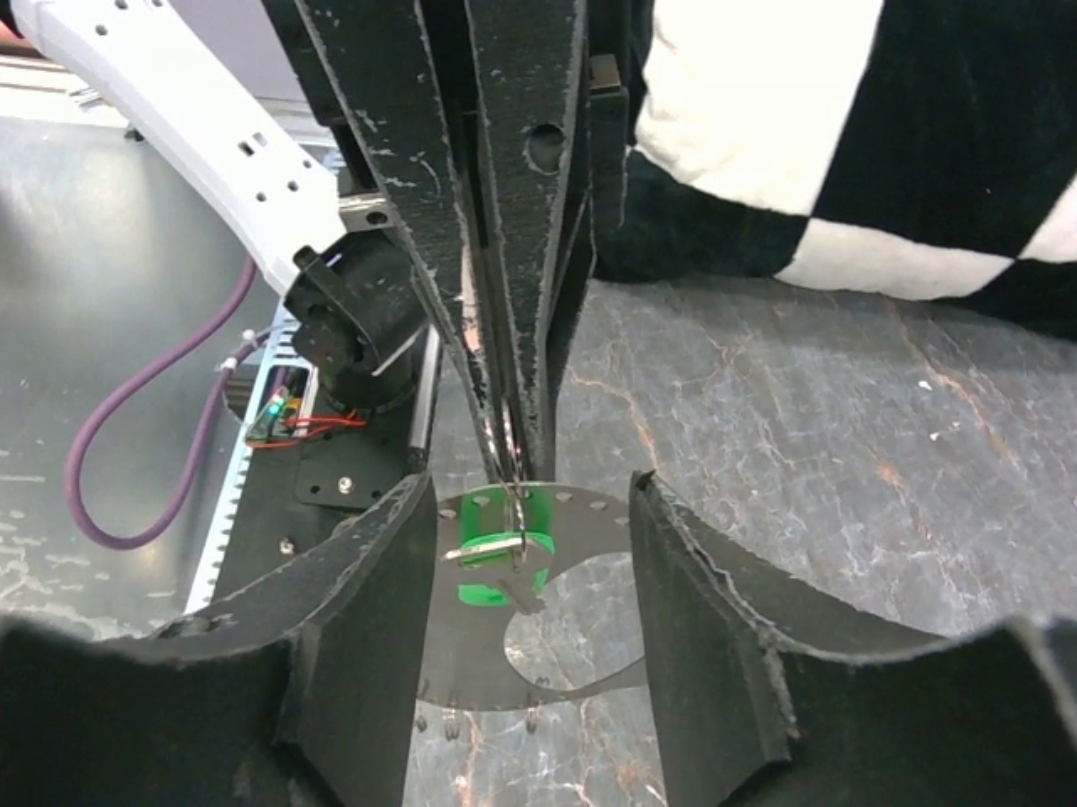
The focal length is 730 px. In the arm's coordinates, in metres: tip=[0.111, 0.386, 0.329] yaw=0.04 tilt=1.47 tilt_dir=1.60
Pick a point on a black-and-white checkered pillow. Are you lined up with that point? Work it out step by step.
Black-and-white checkered pillow: pixel (981, 155)
Spot straight below the gripper: (519, 554)
Error right in the picture: about 0.293 m
Error up in the picture: about 0.312 m
Picture right, in the arm's axes = (cos(yaw), sin(yaw)) = (cos(0.04), sin(0.04)) = (0.999, 0.040)
Picture up, in the arm's axes = (-sin(yaw), cos(yaw)) = (-0.040, 0.999)
Move = error right * picture right + error up * picture up = 0.293 * (0.999, 0.040) + 0.312 * (-0.040, 0.999) = (0.280, 0.323) m
Goal = tip + move = (0.111, 0.386) + (0.280, 0.323) = (0.391, 0.709) m
Distance to move = sqrt(0.280^2 + 0.323^2) = 0.427 m
Lined up (within 0.02 m)? 0.427 >= 0.02, so no
